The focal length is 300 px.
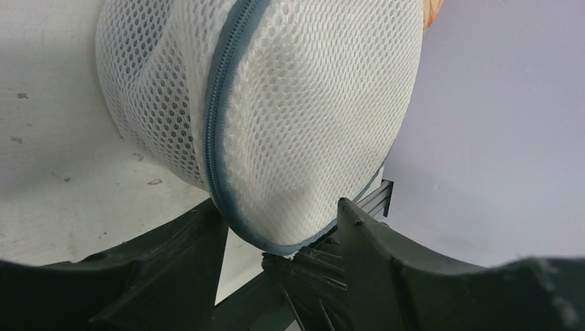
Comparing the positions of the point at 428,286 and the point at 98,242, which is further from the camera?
the point at 98,242

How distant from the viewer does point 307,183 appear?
149 millimetres

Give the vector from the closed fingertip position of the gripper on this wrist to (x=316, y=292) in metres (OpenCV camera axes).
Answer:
(0.020, 0.052, 0.018)

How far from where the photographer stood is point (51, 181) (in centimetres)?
16.8

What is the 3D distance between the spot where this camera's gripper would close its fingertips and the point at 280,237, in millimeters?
19

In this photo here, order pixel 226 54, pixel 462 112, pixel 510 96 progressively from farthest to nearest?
pixel 462 112 → pixel 510 96 → pixel 226 54

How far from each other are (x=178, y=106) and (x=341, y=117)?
0.08 metres

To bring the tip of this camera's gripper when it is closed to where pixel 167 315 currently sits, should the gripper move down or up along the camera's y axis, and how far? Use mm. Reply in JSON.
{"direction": "down", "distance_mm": 22}

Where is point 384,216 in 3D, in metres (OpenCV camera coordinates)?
(0.228, 0.116, 0.726)

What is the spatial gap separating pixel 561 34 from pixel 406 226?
45.1 cm

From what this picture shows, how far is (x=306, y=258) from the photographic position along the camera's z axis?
0.583 feet

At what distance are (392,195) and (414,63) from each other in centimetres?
56.9

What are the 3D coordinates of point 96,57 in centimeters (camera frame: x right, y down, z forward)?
(-10.5, -6.0, 15.9)

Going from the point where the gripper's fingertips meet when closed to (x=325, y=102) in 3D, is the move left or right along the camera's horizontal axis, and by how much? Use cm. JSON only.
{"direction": "right", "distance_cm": 2.1}

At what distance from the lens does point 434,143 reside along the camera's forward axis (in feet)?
2.03

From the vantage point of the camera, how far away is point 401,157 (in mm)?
668

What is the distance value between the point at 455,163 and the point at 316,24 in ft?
1.95

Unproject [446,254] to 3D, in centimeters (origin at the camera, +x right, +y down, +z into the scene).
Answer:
(34.9, 19.0, 66.3)

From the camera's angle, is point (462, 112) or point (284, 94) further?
point (462, 112)

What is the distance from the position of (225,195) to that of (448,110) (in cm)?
59.8

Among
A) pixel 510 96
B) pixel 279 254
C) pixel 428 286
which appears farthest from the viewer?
pixel 510 96

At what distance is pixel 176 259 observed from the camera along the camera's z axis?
0.09 meters

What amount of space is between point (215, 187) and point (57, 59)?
0.13 m

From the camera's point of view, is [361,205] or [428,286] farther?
[361,205]

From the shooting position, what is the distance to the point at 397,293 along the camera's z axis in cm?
6.1

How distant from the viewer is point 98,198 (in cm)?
19.1

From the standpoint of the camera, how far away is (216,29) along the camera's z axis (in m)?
0.08
